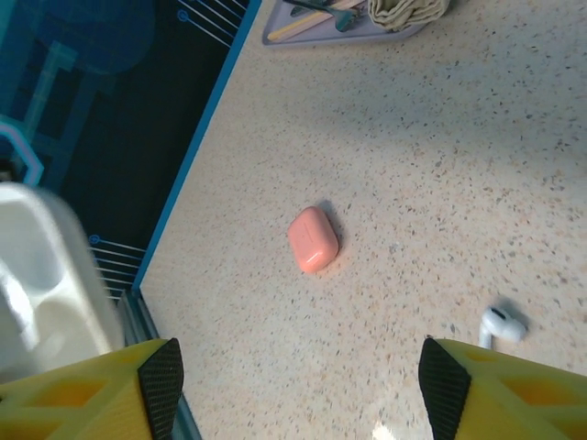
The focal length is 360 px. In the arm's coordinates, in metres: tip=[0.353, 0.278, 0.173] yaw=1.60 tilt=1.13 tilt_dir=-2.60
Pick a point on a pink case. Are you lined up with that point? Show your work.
Pink case: at (310, 234)
Going straight down, the gripper lands at: (515, 375)
Error right in the image: about -0.133 m
Error up in the image: about 0.121 m
Image right, in the arm's axes = (cos(yaw), sin(yaw)) = (cos(1.60), sin(1.60)) = (-0.029, 1.000)
Image up, in the arm's axes = (-sin(yaw), cos(yaw)) = (-1.000, -0.029)
Move = error right * image right + error up * image up = -0.133 * (-0.029, 1.000) + 0.121 * (-1.000, -0.029) = (-0.117, -0.137) m
Goal = tip + move = (0.353, 0.278) + (-0.117, -0.137) = (0.236, 0.141) m
Distance to move = sqrt((-0.117)^2 + (-0.137)^2) = 0.180 m
Lined up (within 0.02 m)? 0.180 >= 0.02, so no
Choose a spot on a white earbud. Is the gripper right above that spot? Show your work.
White earbud: at (498, 324)
Going straight down, the gripper lands at: (515, 375)
Error right in the image: about 0.002 m
Error up in the image: about 0.025 m
Image right, in the arm's axes = (cos(yaw), sin(yaw)) = (cos(1.60), sin(1.60)) = (-0.029, 1.000)
Image up, in the arm's axes = (-sin(yaw), cos(yaw)) = (-1.000, -0.029)
Move = error right * image right + error up * image up = 0.002 * (-0.029, 1.000) + 0.025 * (-1.000, -0.029) = (-0.025, 0.001) m
Goal = tip + move = (0.353, 0.278) + (-0.025, 0.001) = (0.328, 0.279) m
Distance to move = sqrt((-0.025)^2 + 0.001^2) = 0.025 m
Lined up (within 0.02 m)? 0.025 >= 0.02, so no
